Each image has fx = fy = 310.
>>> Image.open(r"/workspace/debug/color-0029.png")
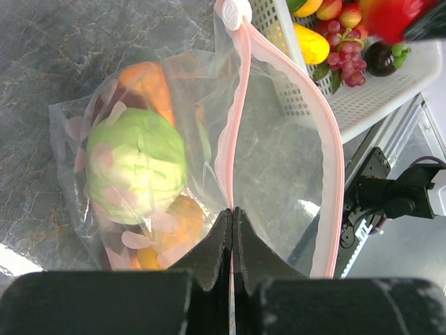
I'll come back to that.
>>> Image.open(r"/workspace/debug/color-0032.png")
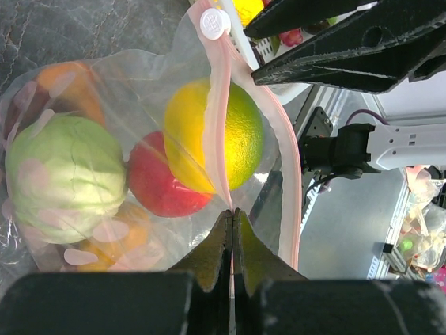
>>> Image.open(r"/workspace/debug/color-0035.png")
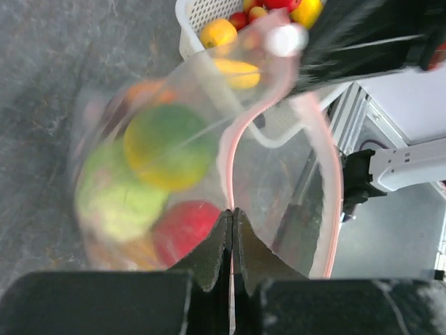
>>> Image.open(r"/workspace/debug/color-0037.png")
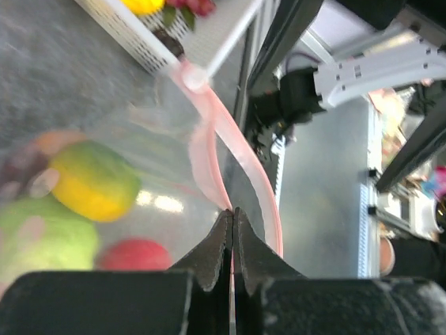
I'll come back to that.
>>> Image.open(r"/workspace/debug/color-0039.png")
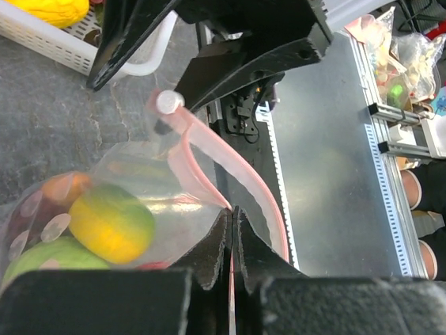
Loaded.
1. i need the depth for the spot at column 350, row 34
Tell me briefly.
921mm or so.
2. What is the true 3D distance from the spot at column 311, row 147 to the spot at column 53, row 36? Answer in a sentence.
The distance is about 507mm.
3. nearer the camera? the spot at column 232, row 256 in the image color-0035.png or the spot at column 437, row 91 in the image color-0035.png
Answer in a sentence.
The spot at column 232, row 256 in the image color-0035.png is closer to the camera.
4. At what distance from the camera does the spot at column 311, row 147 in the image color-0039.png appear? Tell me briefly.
About 666mm.
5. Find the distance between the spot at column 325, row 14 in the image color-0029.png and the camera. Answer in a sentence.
The spot at column 325, row 14 in the image color-0029.png sits about 462mm away.
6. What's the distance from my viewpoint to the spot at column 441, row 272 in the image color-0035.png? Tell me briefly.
Around 801mm.
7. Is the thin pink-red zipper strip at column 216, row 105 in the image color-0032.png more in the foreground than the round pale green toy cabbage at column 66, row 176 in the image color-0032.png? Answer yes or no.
yes
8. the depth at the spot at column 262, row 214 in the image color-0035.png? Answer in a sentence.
That's 566mm.
